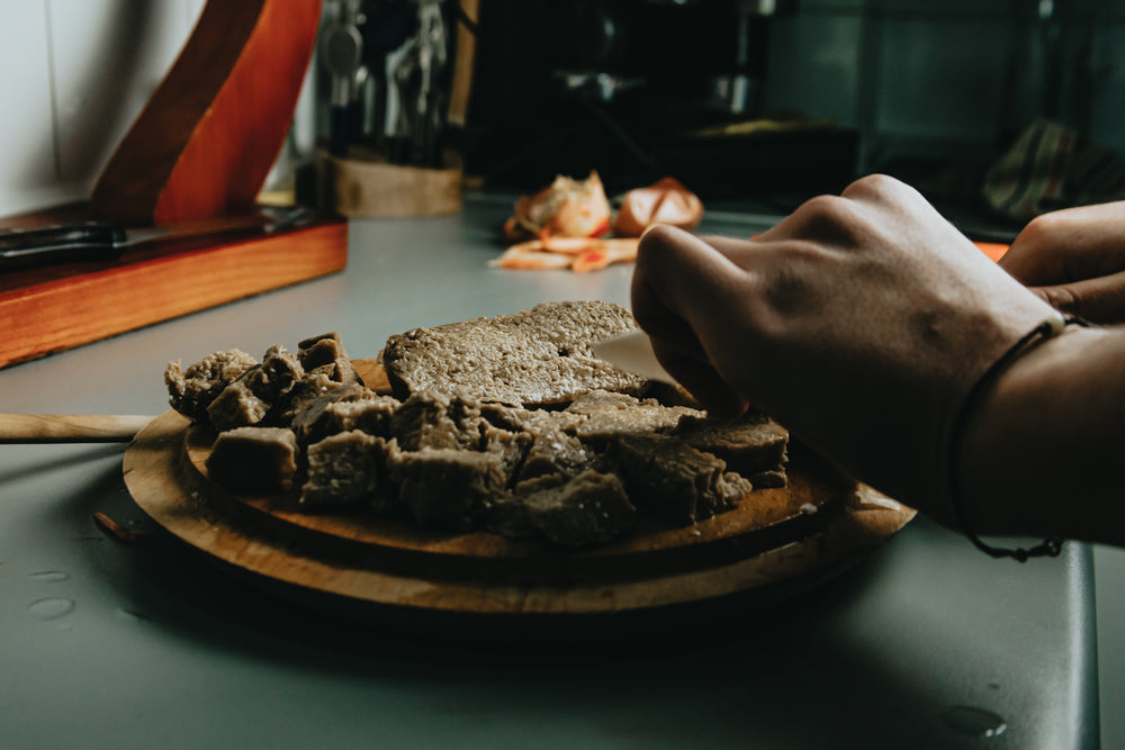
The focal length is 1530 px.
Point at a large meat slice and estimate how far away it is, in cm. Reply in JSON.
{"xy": [513, 355], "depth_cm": 61.0}
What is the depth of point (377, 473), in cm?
47.7
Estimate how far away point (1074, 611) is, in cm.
47.9
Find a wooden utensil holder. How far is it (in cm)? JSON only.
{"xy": [387, 187], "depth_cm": 125.7}
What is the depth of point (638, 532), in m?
0.466
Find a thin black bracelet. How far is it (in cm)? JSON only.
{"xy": [960, 427], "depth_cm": 40.6}
